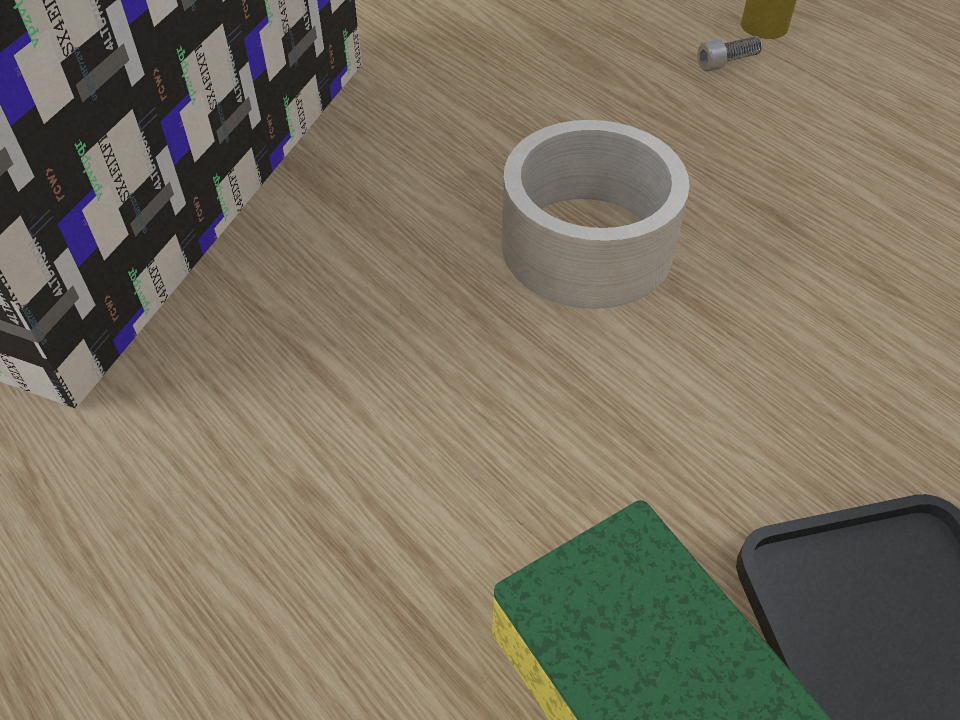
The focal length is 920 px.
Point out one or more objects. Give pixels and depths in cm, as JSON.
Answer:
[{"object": "bolt", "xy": [726, 52], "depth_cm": 59.1}]

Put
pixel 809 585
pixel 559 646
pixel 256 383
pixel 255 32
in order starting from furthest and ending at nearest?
pixel 255 32
pixel 256 383
pixel 809 585
pixel 559 646

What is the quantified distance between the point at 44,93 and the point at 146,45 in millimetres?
63

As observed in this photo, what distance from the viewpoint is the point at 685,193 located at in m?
0.45

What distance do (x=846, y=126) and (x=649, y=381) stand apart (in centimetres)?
24.7

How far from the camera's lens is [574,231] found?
43.7cm

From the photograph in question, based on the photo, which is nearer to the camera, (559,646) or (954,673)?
(559,646)

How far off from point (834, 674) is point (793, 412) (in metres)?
0.12

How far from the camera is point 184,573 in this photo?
1.237ft

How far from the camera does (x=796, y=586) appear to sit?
14.61 inches

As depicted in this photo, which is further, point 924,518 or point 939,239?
point 939,239

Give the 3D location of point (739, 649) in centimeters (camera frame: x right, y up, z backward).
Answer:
(8.9, -10.0, -31.6)

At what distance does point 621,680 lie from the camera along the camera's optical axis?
0.31 meters

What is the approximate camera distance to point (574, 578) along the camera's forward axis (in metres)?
0.33

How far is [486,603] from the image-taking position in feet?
1.21

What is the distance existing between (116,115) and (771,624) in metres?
0.34

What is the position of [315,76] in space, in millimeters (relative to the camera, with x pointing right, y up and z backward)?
(-99, 170, -552)

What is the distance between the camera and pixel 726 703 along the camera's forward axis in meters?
0.30
